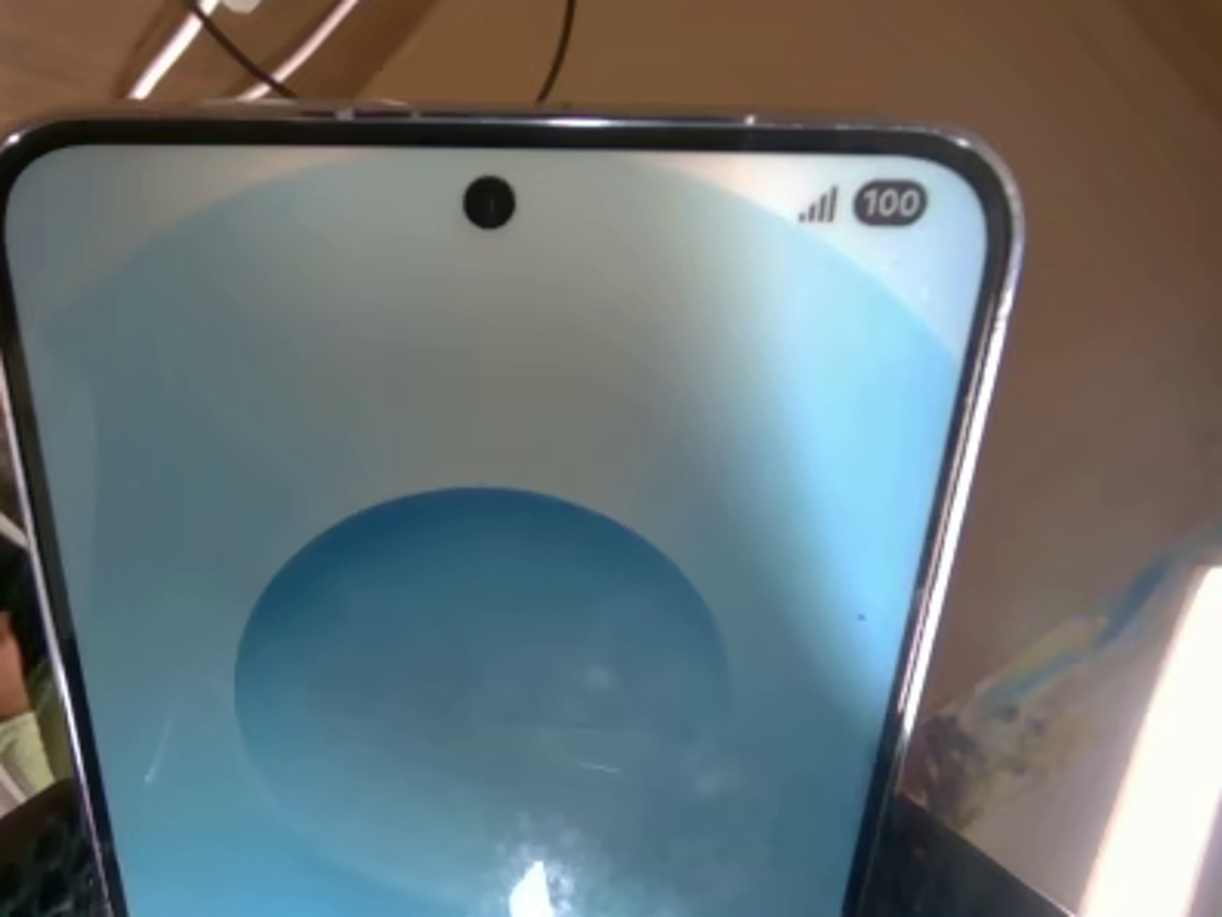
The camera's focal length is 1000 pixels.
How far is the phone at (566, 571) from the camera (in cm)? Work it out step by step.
Physical size ≈ 7.0 cm
Opposite edges: (38, 571), (942, 571)
Apparent size = 942 − 38 = 904 px
Depth = focal length × physical size ÷ apparent size = 1000 × 7.0 ÷ 904 = 7.7 cm
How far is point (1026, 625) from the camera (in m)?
0.935
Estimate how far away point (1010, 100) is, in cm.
78.8
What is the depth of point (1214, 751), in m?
2.872
